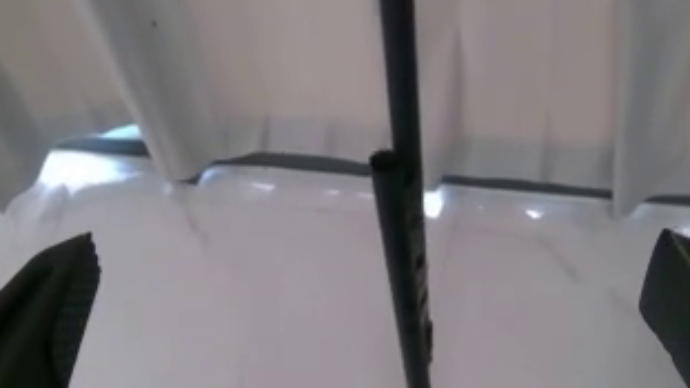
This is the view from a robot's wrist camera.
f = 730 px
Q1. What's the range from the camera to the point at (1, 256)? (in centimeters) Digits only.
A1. 156.6

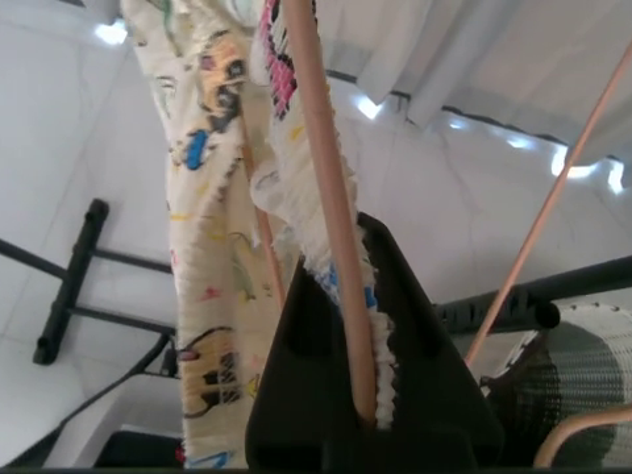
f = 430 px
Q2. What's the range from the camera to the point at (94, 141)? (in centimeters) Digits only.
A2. 111.5

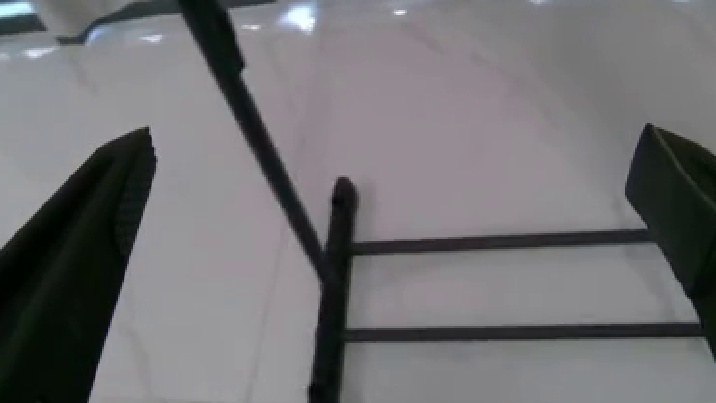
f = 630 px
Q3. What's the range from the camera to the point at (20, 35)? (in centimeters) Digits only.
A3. 151.5

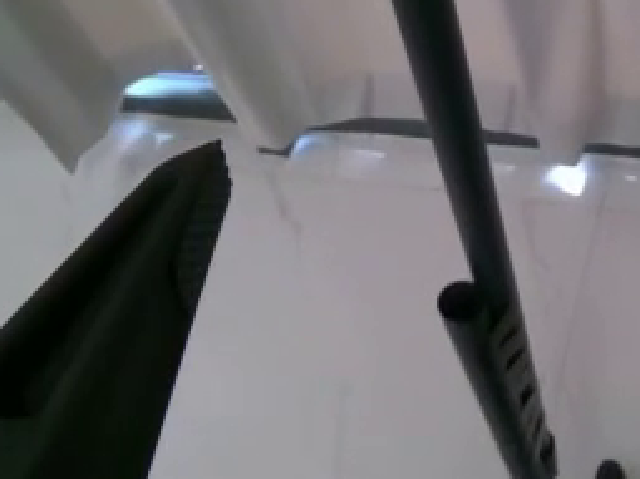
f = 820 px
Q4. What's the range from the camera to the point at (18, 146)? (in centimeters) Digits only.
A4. 182.3

